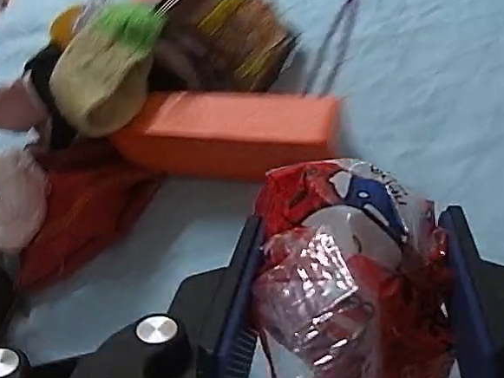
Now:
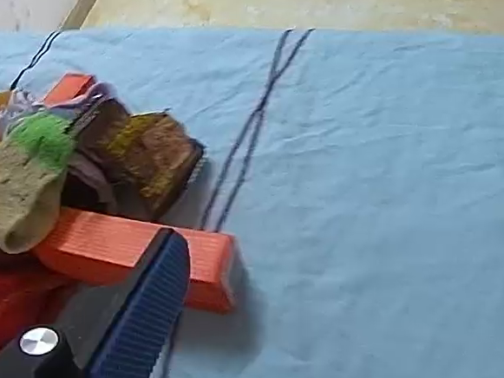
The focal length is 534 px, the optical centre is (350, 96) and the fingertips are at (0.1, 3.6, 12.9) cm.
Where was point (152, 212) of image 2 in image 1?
[247, 93]
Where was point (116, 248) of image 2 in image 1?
[211, 124]
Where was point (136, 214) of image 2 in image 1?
[231, 92]
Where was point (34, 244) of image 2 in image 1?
[117, 127]
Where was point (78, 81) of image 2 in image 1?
out of view
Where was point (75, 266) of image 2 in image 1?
[164, 154]
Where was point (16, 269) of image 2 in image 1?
[95, 164]
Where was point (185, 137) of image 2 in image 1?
[278, 22]
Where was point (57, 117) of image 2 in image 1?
[143, 4]
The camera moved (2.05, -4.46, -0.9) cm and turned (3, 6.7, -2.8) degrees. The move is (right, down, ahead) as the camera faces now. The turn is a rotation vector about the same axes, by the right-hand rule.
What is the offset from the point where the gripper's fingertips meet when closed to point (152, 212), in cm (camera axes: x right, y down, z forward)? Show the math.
Same point in image 1: (247, 93)
Lens distortion: too large to triangulate
Depth by eye ≈ 22.4 cm
Right of the camera ≈ -8.9 cm
Down from the camera ≈ 5.2 cm
From the fingertips = (right, down, depth) − fingertips = (-8.9, 5.2, 22.4) − (0.1, 3.6, 12.9) = (-9.0, 1.6, 9.5) cm
Between the fingers? no
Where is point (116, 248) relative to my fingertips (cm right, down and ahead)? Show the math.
Same point in image 1: (211, 124)
Lens distortion: too large to triangulate
Depth by eye ≈ 18.7 cm
Right of the camera ≈ -9.1 cm
Down from the camera ≈ 5.9 cm
From the fingertips = (right, down, depth) − fingertips = (-9.1, 5.9, 18.7) − (0.1, 3.6, 12.9) = (-9.2, 2.3, 5.8) cm
Between the fingers? no
